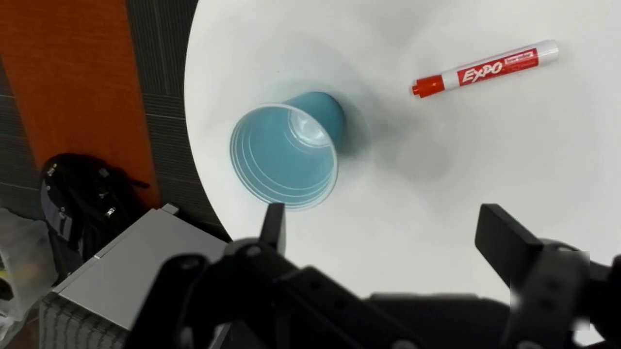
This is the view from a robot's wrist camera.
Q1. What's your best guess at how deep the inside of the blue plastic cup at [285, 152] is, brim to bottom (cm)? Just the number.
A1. 11.5

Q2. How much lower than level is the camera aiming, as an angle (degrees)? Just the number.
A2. 60

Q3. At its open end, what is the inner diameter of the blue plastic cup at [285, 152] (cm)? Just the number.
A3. 8.5

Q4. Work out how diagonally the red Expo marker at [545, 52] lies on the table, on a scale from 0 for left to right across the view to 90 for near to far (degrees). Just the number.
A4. 20

